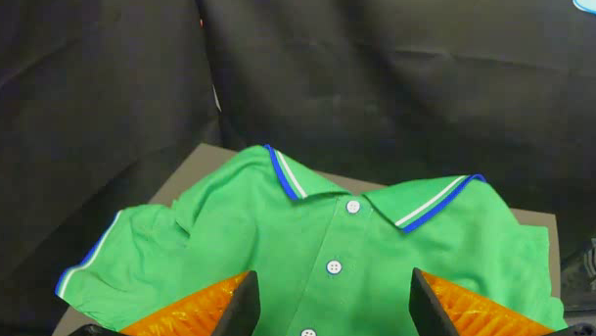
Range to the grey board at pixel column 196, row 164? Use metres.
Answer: Close to 0.358m.
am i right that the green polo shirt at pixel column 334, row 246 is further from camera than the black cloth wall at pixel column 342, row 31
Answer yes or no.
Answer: No
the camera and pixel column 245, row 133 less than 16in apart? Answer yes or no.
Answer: No
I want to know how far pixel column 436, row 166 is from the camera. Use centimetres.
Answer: Estimated at 87.0cm.
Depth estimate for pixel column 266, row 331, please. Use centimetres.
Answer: 18.2cm from the camera.
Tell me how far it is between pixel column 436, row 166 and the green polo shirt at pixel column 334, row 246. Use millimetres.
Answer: Straight line: 762mm.
